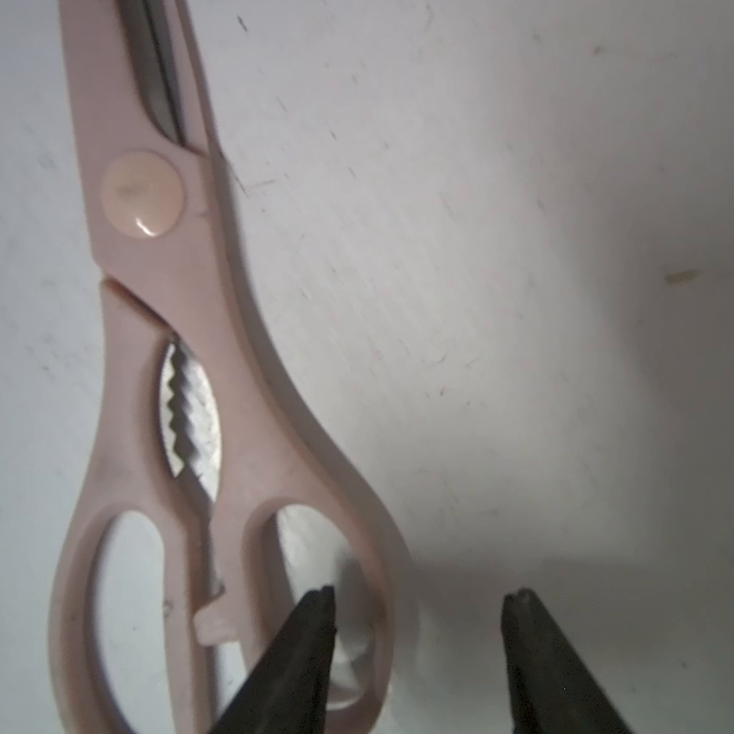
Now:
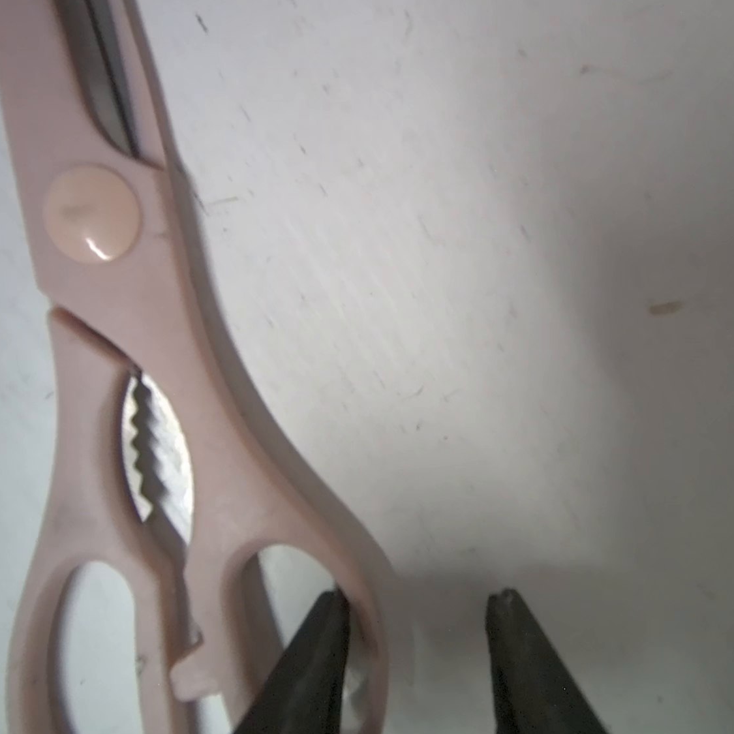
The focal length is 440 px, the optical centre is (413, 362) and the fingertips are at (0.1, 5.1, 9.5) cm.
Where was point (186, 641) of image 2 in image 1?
[209, 591]
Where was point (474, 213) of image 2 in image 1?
[493, 189]
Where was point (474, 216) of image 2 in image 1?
[493, 192]
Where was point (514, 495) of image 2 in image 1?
[535, 459]
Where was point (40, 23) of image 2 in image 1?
[105, 25]
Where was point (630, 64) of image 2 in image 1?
[642, 44]
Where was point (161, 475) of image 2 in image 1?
[192, 437]
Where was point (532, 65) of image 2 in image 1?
[547, 48]
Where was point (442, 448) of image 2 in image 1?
[465, 413]
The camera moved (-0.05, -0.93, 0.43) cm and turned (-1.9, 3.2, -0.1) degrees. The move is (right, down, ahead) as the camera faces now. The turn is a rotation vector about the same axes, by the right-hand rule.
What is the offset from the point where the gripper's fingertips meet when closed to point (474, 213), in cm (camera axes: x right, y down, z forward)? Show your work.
Same point in image 1: (493, 189)
Lens distortion: small
Corrected for the turn = (493, 189) rotated by (1.9, -3.2, 0.1) degrees = (469, 174)
Shift in y = 174 - 213 = -39 px
Pixels from centre = 174 - 362 = -188 px
Depth = (focal length * move down - pixels from centre * move ahead) / shift = (440 * (-0.93) - (-188) * 0.43) / (-39) = (-409.2 - (-80.84)) / (-39) = -328.36 / (-39) = 8.4 cm
Right of the camera ≈ 1.2 cm
Down from the camera ≈ -2.7 cm
From the fingertips = (right, down, depth) - fingertips = (1.2, -2.7, 8.4) - (0.1, 5.1, 9.5) = (1.1, -7.8, -1.1) cm
Between the fingers? no
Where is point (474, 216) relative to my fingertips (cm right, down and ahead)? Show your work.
Same point in image 1: (493, 192)
Lens distortion: small
Corrected for the turn = (493, 192) rotated by (1.9, -3.2, 0.1) degrees = (469, 177)
Shift in y = 177 - 216 = -39 px
Pixels from centre = 177 - 362 = -185 px
Depth = (focal length * move down - pixels from centre * move ahead) / shift = (440 * (-0.93) - (-185) * 0.43) / (-39) = (-409.2 - (-79.55)) / (-39) = -329.65 / (-39) = 8.5 cm
Right of the camera ≈ 1.2 cm
Down from the camera ≈ -2.6 cm
From the fingertips = (right, down, depth) - fingertips = (1.2, -2.6, 8.5) - (0.1, 5.1, 9.5) = (1.1, -7.7, -1.0) cm
Between the fingers? no
